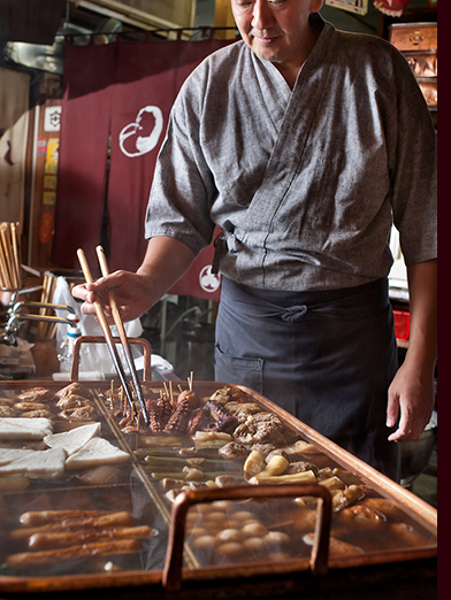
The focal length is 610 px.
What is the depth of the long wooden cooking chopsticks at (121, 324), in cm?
109.1
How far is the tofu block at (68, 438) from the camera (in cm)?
91.4
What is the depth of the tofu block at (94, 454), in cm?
85.1
